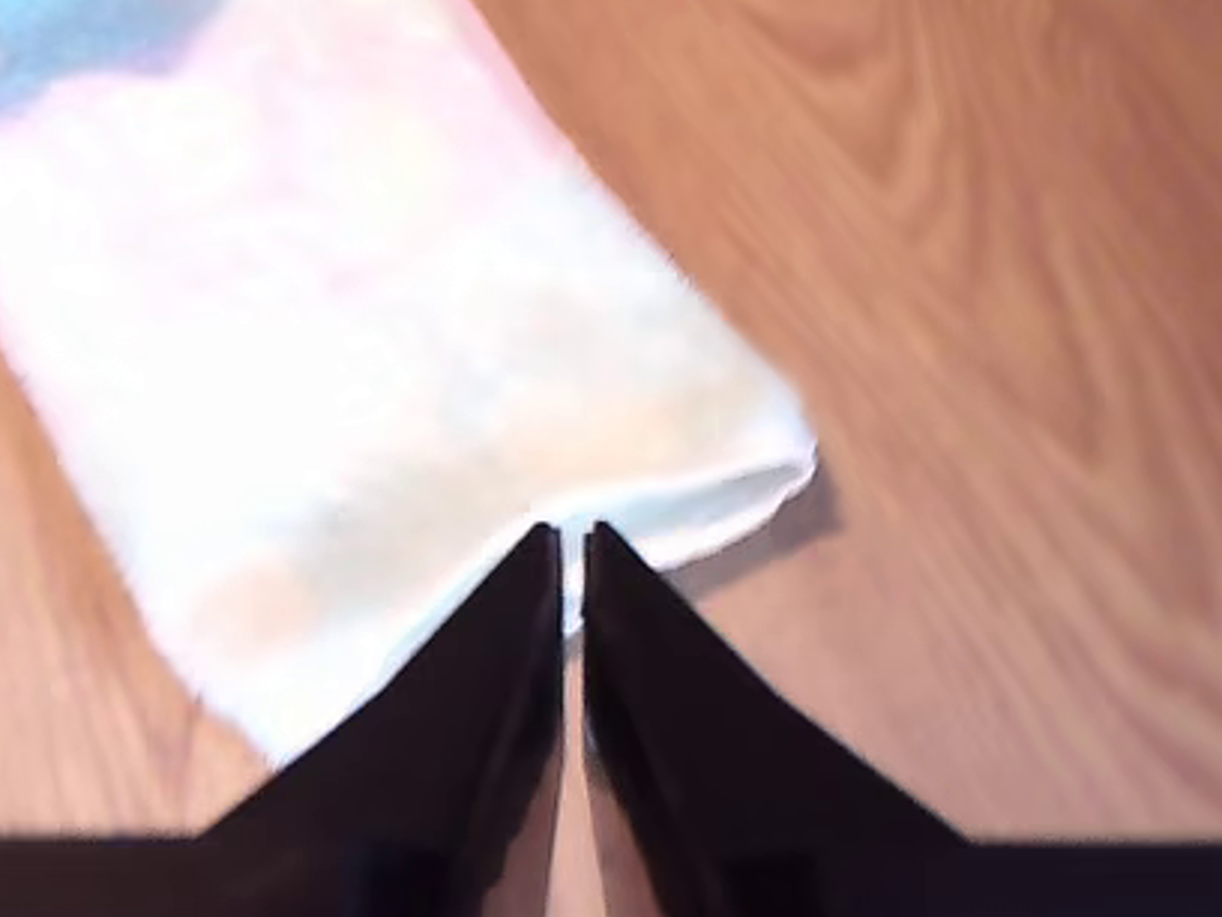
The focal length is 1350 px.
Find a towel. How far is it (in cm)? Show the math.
Position in the image: (333, 325)
Edge pixels: (4, 351), (515, 80)
Span in the image = √((515 - 4)² + (351 - 80)²) = 578 px
True span ≈ 12.0 cm
Depth = focal length × true span / span in the image = 1350 × 12.0 / 578 = 28.0 cm
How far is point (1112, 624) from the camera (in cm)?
25.0
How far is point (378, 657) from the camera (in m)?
0.242
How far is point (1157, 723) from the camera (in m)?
0.242
